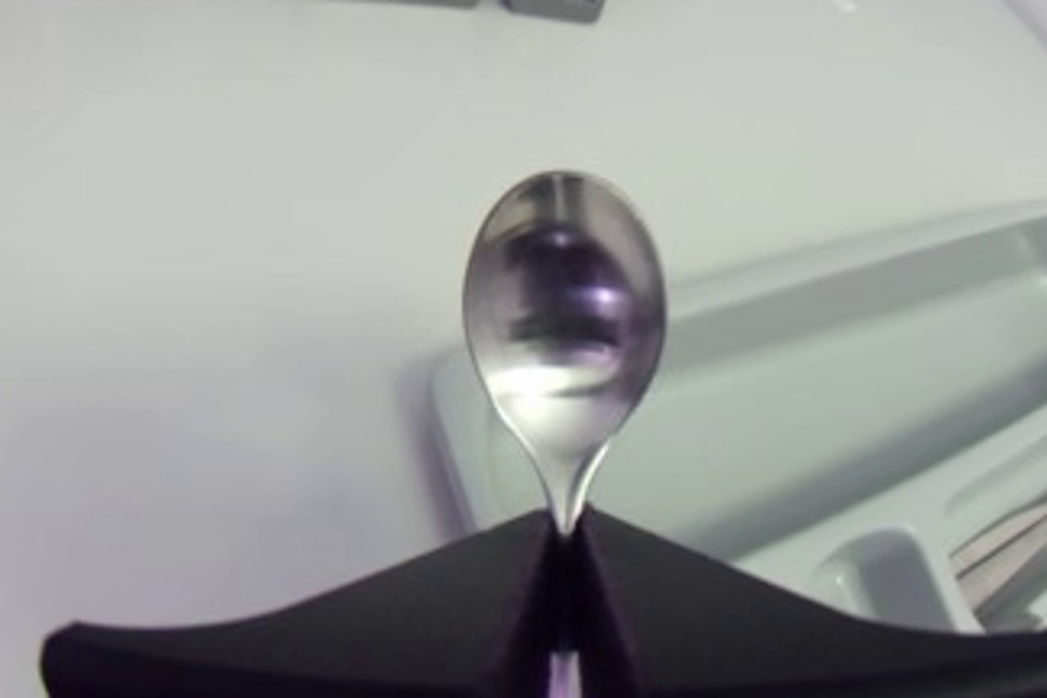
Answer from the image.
1. At which pixel can you see the spoon, and how far away, in cm?
x=563, y=318, 9.4 centimeters
